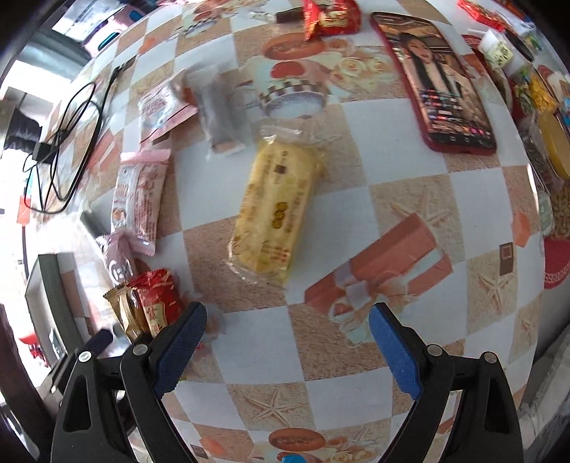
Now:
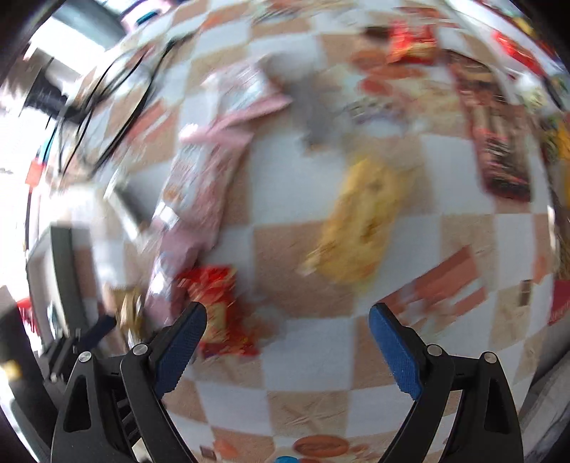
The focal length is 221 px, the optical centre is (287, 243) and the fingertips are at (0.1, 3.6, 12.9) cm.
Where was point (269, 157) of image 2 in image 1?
[191, 164]
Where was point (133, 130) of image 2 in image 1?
[91, 160]
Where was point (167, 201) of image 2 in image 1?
[116, 221]
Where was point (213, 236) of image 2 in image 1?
[152, 245]
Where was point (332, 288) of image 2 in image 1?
[259, 278]
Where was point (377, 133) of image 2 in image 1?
[290, 114]
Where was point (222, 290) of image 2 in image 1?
[159, 293]
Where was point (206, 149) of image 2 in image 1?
[136, 169]
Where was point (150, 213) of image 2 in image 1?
[109, 232]
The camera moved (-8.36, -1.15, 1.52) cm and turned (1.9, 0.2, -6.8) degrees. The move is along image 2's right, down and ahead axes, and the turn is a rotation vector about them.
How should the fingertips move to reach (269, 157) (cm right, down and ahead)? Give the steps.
Same point in image 1: (191, 164)
Lens distortion: too large to triangulate
Estimated depth ≈ 14.7 cm
Right of the camera ≈ -1.3 cm
Down from the camera ≈ -6.1 cm
Offset = (right, down, depth) - fingertips = (-1.3, -6.1, 14.7) - (0.1, 3.6, 12.9) = (-1.4, -9.7, 1.8) cm
Would closing now pinch that exact spot? no
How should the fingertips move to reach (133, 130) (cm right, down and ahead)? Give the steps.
Same point in image 1: (91, 160)
Lens distortion: too large to triangulate
Estimated depth ≈ 16.8 cm
Right of the camera ≈ -16.4 cm
Down from the camera ≈ -12.0 cm
Offset = (right, down, depth) - fingertips = (-16.4, -12.0, 16.8) - (0.1, 3.6, 12.9) = (-16.5, -15.6, 3.9) cm
Would closing now pinch that exact spot? no
